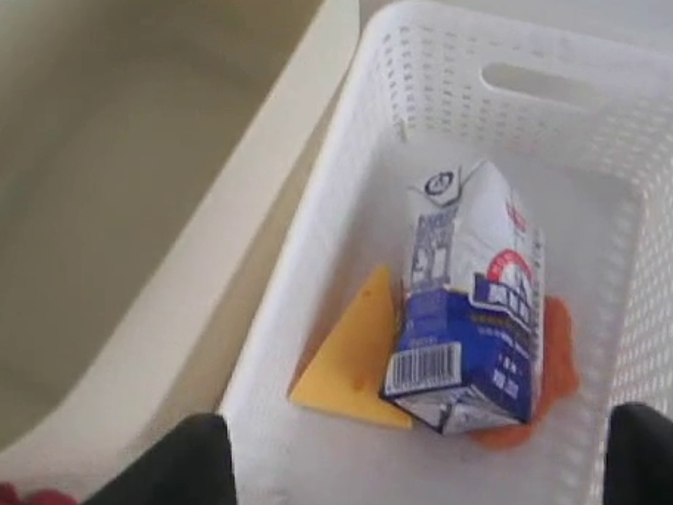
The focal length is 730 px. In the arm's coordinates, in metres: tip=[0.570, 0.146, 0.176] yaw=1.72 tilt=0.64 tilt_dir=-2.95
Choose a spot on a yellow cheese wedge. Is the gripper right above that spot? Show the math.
Yellow cheese wedge: pixel (341, 383)
Spot straight below the gripper: (419, 469)
Gap right in the image ≈ -0.031 m
Gap up in the image ≈ 0.033 m
Image right, in the arm's axes = (cos(yaw), sin(yaw)) = (cos(1.72), sin(1.72)) = (-0.149, 0.989)
Image up, in the arm's axes = (-sin(yaw), cos(yaw)) = (-0.989, -0.149)
Move = gap right × image right + gap up × image up = -0.031 × (-0.149, 0.989) + 0.033 × (-0.989, -0.149) = (-0.028, -0.036) m
Goal = tip + move = (0.570, 0.146) + (-0.028, -0.036) = (0.542, 0.110) m
Distance to move = √((-0.028)² + (-0.036)²) = 0.046 m
Lined up (within 0.02 m)? 0.046 ≥ 0.02, so no
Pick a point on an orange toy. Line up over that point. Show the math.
Orange toy: pixel (561, 377)
Spot straight below the gripper: (419, 469)
Gap right in the image ≈ 0.059 m
Gap up in the image ≈ 0.038 m
Image right, in the arm's axes = (cos(yaw), sin(yaw)) = (cos(1.72), sin(1.72)) = (-0.149, 0.989)
Image up, in the arm's axes = (-sin(yaw), cos(yaw)) = (-0.989, -0.149)
Move = gap right × image right + gap up × image up = 0.059 × (-0.149, 0.989) + 0.038 × (-0.989, -0.149) = (-0.046, 0.053) m
Goal = tip + move = (0.570, 0.146) + (-0.046, 0.053) = (0.524, 0.199) m
Distance to move = √((-0.046)² + 0.053²) = 0.070 m
Already lined up (within 0.02 m)? 0.070 ≥ 0.02, so no
